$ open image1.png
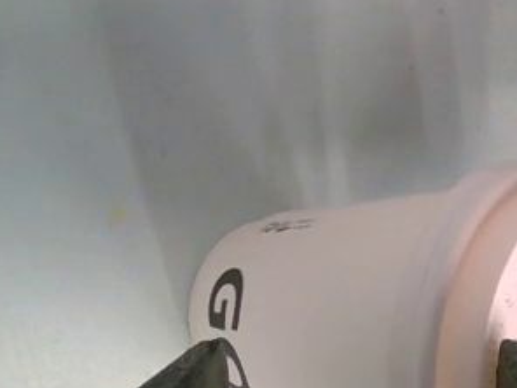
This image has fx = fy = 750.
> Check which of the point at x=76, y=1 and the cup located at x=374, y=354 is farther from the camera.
The point at x=76, y=1 is the more distant one.
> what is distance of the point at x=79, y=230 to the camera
Around 21.4 cm.
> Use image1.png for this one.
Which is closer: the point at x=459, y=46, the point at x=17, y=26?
It's the point at x=17, y=26.
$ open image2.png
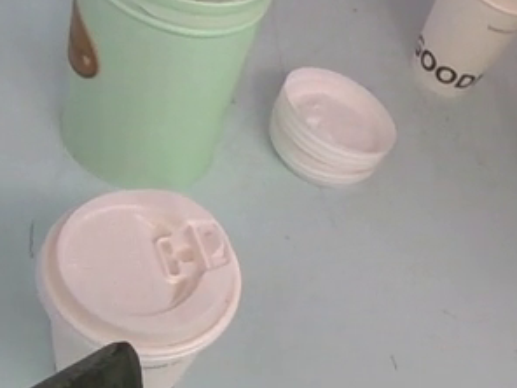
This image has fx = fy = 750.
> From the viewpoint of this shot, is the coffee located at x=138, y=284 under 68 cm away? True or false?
true
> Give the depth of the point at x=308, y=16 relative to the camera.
Around 70.0 cm.
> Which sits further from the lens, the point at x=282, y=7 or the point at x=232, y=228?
The more distant is the point at x=282, y=7.
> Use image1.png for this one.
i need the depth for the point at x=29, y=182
20.6 cm, roughly.
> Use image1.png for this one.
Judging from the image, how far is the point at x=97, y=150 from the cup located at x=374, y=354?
Approximately 10.5 cm.
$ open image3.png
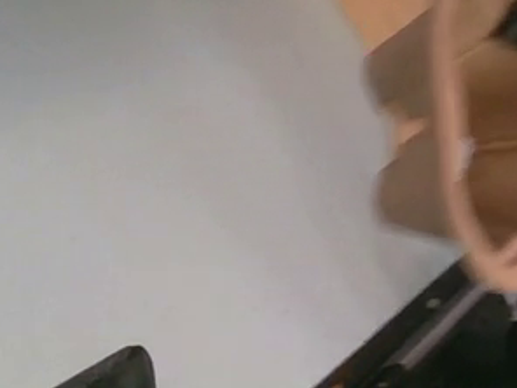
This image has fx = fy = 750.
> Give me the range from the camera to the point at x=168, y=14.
55.1 cm from the camera.
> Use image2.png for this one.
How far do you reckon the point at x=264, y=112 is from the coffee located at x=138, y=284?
That's roughly 29.1 cm.
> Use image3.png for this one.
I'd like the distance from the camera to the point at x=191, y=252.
I'd estimate 49.6 cm.
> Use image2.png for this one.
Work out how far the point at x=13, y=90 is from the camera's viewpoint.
Its depth is about 54.6 cm.
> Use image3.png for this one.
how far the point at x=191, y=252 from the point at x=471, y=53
It's about 28.0 cm.
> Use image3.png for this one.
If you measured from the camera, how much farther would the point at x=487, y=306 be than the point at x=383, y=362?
Around 8.9 cm, I think.
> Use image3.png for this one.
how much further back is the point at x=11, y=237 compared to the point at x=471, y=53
The point at x=11, y=237 is farther by 17.0 cm.
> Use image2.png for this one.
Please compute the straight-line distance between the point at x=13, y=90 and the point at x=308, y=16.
Roughly 27.7 cm in a straight line.
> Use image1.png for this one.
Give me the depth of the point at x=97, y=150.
21.8 cm.
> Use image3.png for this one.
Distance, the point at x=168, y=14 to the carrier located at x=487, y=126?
Around 32.8 cm.
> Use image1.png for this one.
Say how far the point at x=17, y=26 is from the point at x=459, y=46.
18.4 cm
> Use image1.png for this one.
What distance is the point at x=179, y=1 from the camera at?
Around 23.5 cm.
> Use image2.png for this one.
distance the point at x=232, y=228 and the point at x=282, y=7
I get 26.2 cm.
